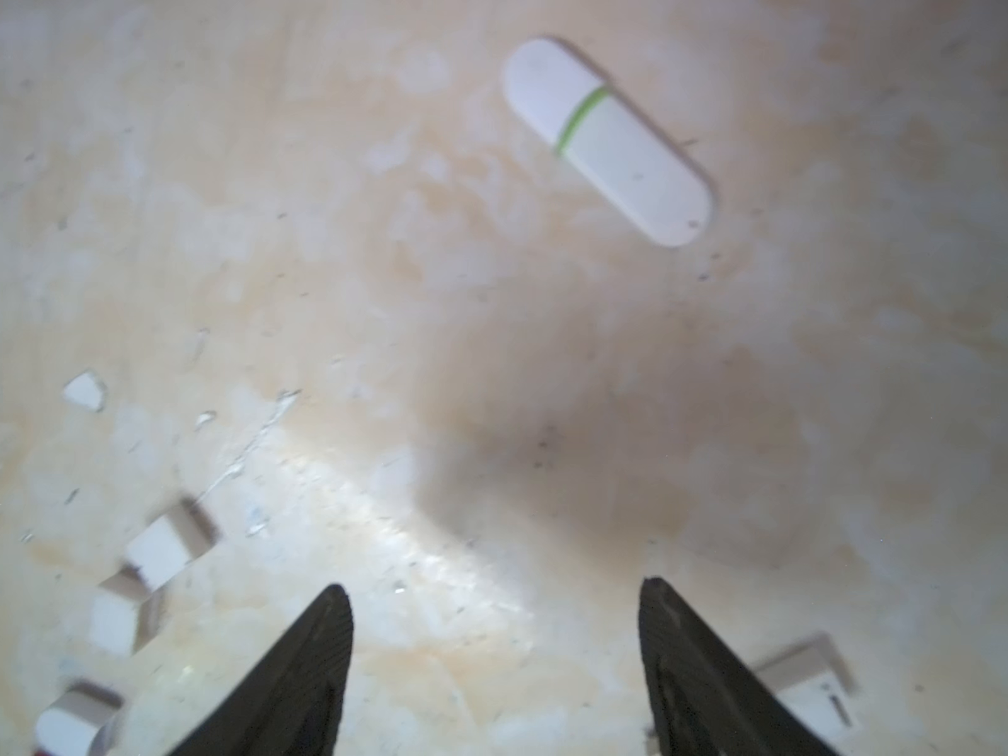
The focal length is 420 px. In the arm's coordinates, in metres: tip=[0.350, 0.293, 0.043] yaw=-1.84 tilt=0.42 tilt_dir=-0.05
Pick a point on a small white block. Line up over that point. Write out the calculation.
Small white block: pixel (173, 542)
Where the gripper would land: (505, 548)
Offset right in the picture ≈ -0.098 m
Offset up in the picture ≈ 0.000 m
Picture right, in the arm's axes = (cos(yaw), sin(yaw)) = (cos(-1.84), sin(-1.84)) = (-0.266, -0.964)
Picture up, in the arm's axes = (-sin(yaw), cos(yaw)) = (0.964, -0.266)
Move = offset right × picture right + offset up × picture up = -0.098 × (-0.266, -0.964) + 0.000 × (0.964, -0.266) = (0.026, 0.094) m
Goal = tip + move = (0.350, 0.293) + (0.026, 0.094) = (0.376, 0.387) m
Length of the move = √(0.026² + 0.094²) = 0.098 m
Lined up to begin with (within 0.02 m)? 0.098 ≥ 0.02, so no
